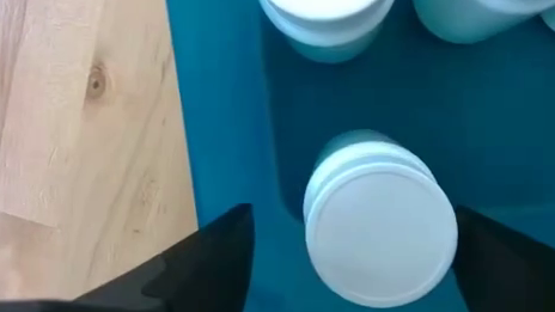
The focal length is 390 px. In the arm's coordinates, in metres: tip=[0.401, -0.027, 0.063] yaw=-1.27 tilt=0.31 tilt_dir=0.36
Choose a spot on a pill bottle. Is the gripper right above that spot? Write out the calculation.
Pill bottle: pixel (379, 232)
Going straight down, the gripper lands at: (352, 221)
Offset right in the picture ≈ 0.005 m
Offset up in the picture ≈ 0.002 m
Picture right, in the arm's axes = (cos(yaw), sin(yaw)) = (cos(-1.27), sin(-1.27)) = (0.296, -0.955)
Picture up, in the arm's axes = (-sin(yaw), cos(yaw)) = (0.955, 0.296)
Move = offset right × picture right + offset up × picture up = 0.005 × (0.296, -0.955) + 0.002 × (0.955, 0.296) = (0.003, -0.004) m
Goal = tip + move = (0.401, -0.027) + (0.003, -0.004) = (0.404, -0.031) m
Distance to move = √(0.003² + (-0.004)²) = 0.005 m
Lined up (within 0.02 m)? 0.005 < 0.02, so yes
